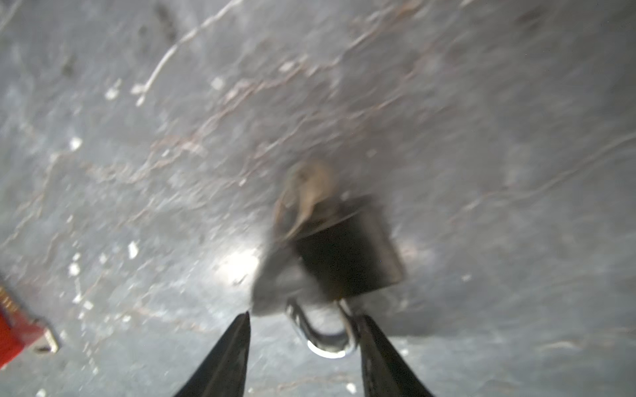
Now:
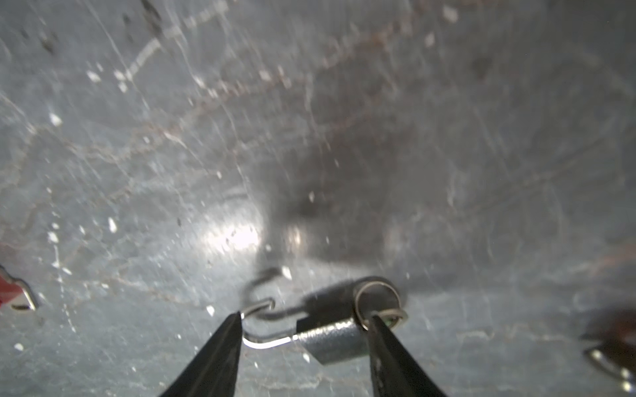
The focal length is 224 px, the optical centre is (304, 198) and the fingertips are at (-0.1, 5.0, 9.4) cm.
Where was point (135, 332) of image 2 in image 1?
[160, 370]
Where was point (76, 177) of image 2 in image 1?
[96, 202]
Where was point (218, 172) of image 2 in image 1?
[241, 179]
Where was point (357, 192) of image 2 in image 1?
[398, 183]
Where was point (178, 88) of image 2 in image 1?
[195, 93]
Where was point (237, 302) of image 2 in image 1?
[267, 326]
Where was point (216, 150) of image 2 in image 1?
[237, 155]
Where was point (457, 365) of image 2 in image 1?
[539, 386]
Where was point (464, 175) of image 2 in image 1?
[524, 149]
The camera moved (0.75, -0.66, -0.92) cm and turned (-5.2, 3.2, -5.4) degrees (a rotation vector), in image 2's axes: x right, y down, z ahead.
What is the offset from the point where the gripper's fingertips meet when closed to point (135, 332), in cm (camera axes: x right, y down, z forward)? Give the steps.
Same point in image 1: (160, 370)
Lens distortion: small
Corrected for the turn = (160, 370) rotated by (5.2, -3.2, 5.4) degrees = (137, 331)
Disparity in x = 137 - 135 = 2 px, too small to triangulate
Depth: about 13.4 cm
Right of the camera: about -10.1 cm
Down from the camera: about 7.6 cm
From the fingertips = (right, down, depth) - fingertips = (-10.1, 7.6, 13.4) - (-0.1, 5.0, 9.4) = (-10.0, 2.6, 4.0) cm
Would the fingertips close on that exact spot? no
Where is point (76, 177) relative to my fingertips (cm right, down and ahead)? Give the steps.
Same point in image 1: (96, 202)
Lens distortion: small, but non-square pixels can throw off triangulation
Depth: about 9.8 cm
Right of the camera = (x - centre x) * depth / focal length = (76 - 304) * 9.8 / 224 = -10.0 cm
Down from the camera = (y - centre y) * depth / focal length = (177 - 198) * 9.8 / 224 = -0.9 cm
From the fingertips = (right, down, depth) - fingertips = (-10.0, -0.9, 9.8) - (-0.1, 5.0, 9.4) = (-9.9, -5.9, 0.4) cm
Would the fingertips close on that exact spot? no
